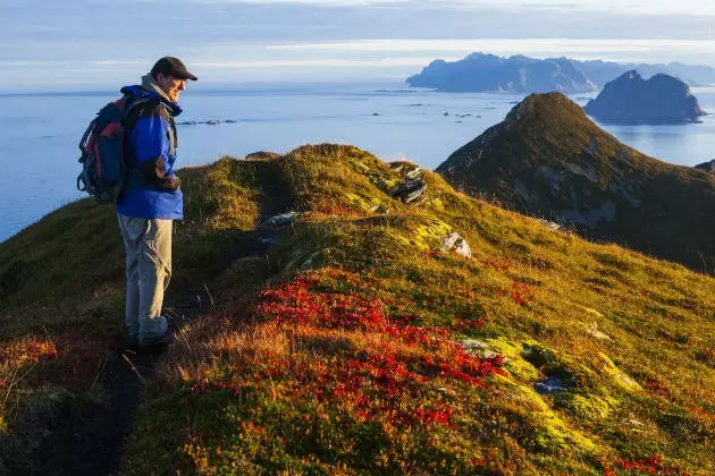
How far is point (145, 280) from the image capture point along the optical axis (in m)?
12.1

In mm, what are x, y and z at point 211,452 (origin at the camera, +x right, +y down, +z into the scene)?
(-1884, 2779, 7293)

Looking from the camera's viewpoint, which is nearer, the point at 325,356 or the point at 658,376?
the point at 325,356

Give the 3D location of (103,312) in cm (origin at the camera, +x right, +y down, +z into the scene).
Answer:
(-673, 197, 1498)

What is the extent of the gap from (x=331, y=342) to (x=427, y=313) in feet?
12.6

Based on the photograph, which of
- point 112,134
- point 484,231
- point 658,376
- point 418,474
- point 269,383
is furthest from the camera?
point 484,231

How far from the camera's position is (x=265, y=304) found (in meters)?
13.1

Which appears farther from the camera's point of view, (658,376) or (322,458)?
(658,376)

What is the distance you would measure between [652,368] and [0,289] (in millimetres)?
26466

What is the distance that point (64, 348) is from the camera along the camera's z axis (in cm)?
1198

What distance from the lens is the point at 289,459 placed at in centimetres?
734

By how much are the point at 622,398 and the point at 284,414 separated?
24.0 ft

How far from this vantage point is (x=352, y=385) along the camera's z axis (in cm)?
906

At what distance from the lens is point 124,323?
567 inches

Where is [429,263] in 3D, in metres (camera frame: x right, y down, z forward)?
(2.27, 0.80, 17.75)

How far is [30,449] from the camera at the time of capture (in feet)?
27.8

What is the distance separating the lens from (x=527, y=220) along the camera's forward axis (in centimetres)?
3531

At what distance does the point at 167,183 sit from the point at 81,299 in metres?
9.33

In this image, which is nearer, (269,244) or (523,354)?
(523,354)

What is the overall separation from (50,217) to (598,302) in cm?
3238

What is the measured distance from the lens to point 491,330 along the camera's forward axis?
13.4m

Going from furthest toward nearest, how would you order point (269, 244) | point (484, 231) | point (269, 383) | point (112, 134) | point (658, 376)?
1. point (484, 231)
2. point (269, 244)
3. point (658, 376)
4. point (112, 134)
5. point (269, 383)

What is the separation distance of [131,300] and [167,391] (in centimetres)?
405
